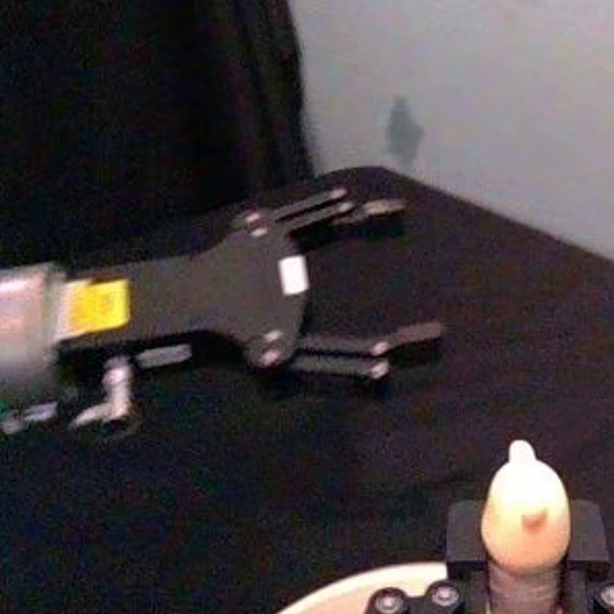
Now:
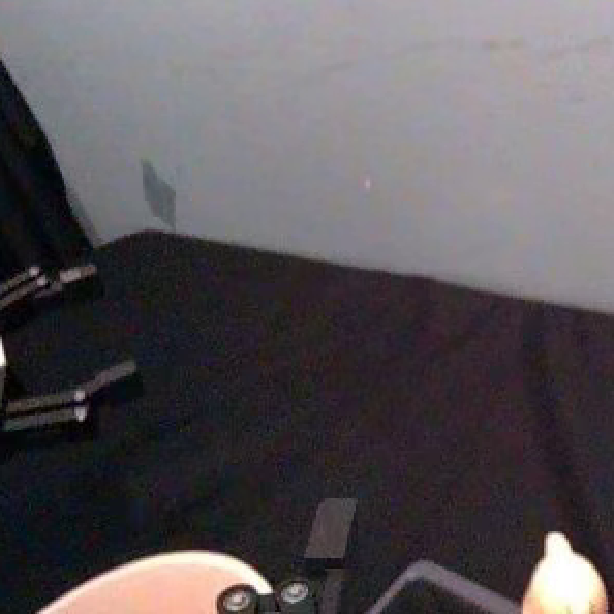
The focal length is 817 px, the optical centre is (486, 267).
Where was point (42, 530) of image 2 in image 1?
[267, 465]
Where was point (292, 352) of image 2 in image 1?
[544, 338]
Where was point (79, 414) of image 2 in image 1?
[377, 370]
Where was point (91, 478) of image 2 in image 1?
[320, 421]
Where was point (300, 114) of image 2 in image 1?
[606, 82]
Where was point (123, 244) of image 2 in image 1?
[352, 176]
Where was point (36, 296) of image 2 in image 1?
[336, 221]
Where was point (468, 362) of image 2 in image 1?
out of view
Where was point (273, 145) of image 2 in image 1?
[559, 109]
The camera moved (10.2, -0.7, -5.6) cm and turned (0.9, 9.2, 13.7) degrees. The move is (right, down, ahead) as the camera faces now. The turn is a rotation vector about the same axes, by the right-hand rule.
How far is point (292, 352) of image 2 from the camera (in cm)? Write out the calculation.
Same point in image 1: (544, 338)
Lens distortion: small
Corrected for the turn = (544, 338) rotated by (-0.9, -9.2, -13.7) degrees = (431, 351)
Parallax in x = 431 - 292 = 139 px
Pixels from centre = 431 - 486 = -55 px
Depth = (focal length * move right - pixels from centre * move ahead) / parallax = (817 * 10.2 - (-55) * (-5.6)) / 139 = (8333.4 - 308) / 139 = 8025.4 / 139 = 57.7 cm
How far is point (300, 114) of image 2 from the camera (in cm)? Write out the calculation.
Same point in image 1: (606, 82)
Lens distortion: small
Corrected for the turn = (606, 82) rotated by (-0.9, -9.2, -13.7) degrees = (430, 89)
Parallax in x = 430 - 300 = 130 px
Pixels from centre = 430 - 486 = -56 px
Depth = (focal length * move right - pixels from centre * move ahead) / parallax = (817 * 10.2 - (-56) * (-5.6)) / 130 = (8333.4 - 313.6) / 130 = 8019.8 / 130 = 61.7 cm
